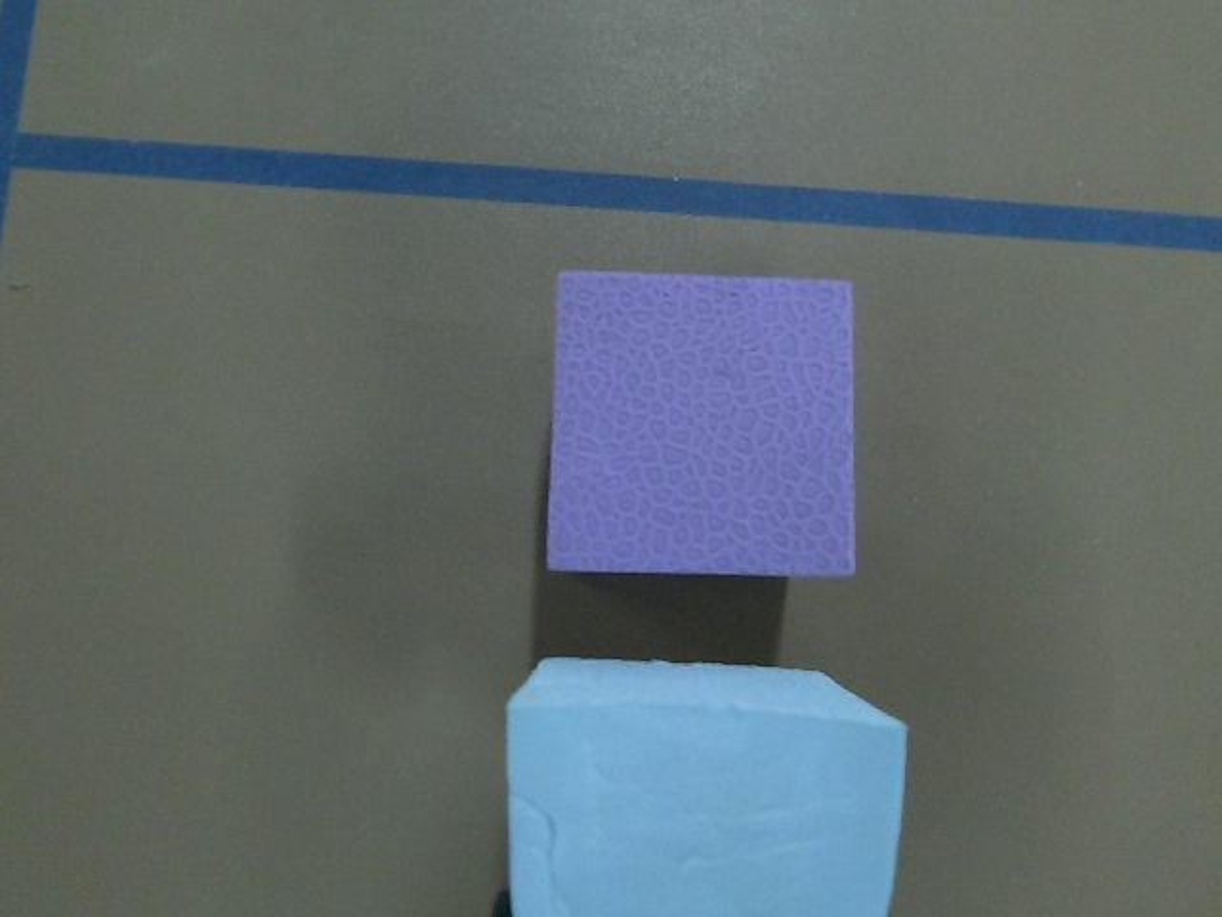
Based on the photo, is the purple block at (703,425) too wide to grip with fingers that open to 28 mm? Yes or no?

yes

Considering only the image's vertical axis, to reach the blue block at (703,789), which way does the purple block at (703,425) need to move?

down

